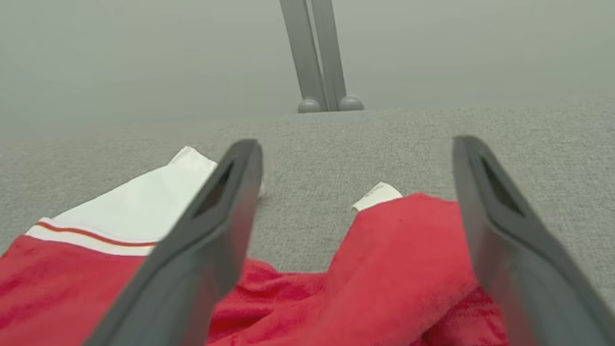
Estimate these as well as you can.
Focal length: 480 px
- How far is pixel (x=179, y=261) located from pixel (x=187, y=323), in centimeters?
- Approximately 1.0 cm.
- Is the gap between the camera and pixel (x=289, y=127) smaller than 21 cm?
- No.
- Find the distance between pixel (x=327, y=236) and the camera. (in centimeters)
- Approximately 30.8 cm.
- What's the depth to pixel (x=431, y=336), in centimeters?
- Approximately 21.0 cm.
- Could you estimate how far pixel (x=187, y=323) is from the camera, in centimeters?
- Approximately 7.5 cm.
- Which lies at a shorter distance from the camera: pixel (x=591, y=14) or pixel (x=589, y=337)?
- Pixel (x=589, y=337).
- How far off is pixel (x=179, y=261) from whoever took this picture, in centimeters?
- Approximately 8.1 cm.
